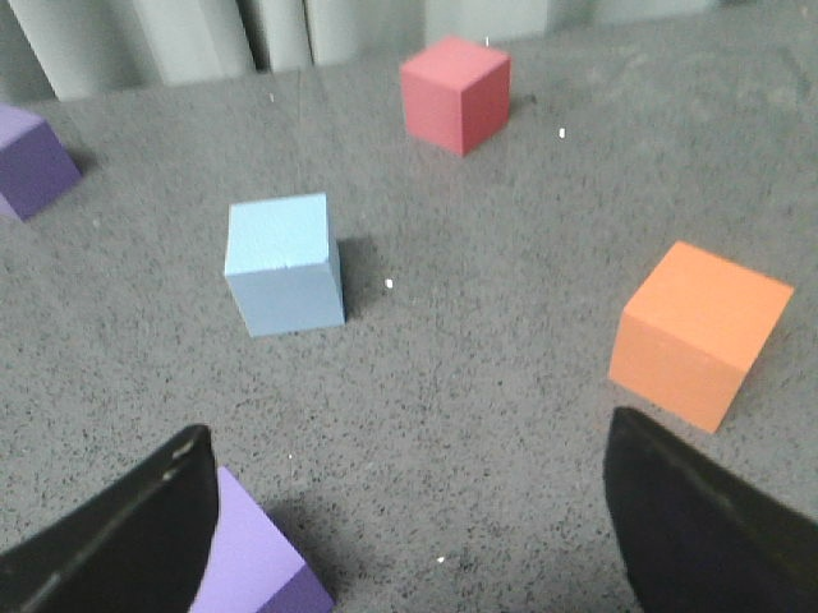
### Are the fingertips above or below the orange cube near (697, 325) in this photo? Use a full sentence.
The fingertips appear below the orange cube near (697, 325) in the photo.

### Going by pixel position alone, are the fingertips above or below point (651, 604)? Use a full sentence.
In the photo, the fingertips are above point (651, 604).

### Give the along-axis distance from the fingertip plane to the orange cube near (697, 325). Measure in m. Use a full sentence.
The remaining forward travel before the fingers are even with the orange cube near (697, 325) is 0.177 metres.

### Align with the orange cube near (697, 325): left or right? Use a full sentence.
Relative to my fingers, the orange cube near (697, 325) is on my right.

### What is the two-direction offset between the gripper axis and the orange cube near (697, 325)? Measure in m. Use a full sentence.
The sideways and vertical offset from the gripper's axis to the orange cube near (697, 325) is 0.133 metres to the right and 0.049 metres down.

